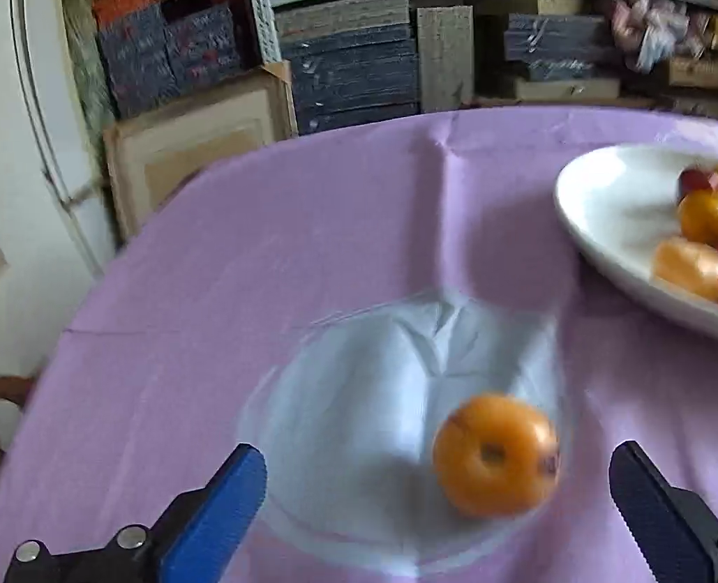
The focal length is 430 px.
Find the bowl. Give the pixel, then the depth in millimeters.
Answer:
[612,199], 278 millimeters

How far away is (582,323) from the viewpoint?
0.201 m

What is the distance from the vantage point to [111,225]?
1.327 m

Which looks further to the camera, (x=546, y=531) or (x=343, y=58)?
(x=343, y=58)

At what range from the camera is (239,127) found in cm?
116.7

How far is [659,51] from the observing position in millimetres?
902

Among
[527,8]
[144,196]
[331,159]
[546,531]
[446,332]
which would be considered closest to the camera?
[546,531]

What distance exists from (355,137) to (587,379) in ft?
1.513

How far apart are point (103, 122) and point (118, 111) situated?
72mm

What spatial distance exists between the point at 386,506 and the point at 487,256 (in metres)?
0.172

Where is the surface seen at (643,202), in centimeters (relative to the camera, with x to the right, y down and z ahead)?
(21.8, -7.5, 27.7)

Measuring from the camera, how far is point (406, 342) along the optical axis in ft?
0.730

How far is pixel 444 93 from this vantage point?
3.983 ft

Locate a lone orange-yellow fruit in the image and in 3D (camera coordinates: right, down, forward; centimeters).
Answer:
(497, 454), at (4.3, 5.2, 12.4)

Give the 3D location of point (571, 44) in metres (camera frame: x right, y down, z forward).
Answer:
(0.605, -0.780, 1.039)

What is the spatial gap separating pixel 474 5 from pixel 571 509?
1.459m

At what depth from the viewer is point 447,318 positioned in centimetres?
22.8

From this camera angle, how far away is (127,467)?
0.193 m

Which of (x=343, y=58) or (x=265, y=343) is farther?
(x=343, y=58)
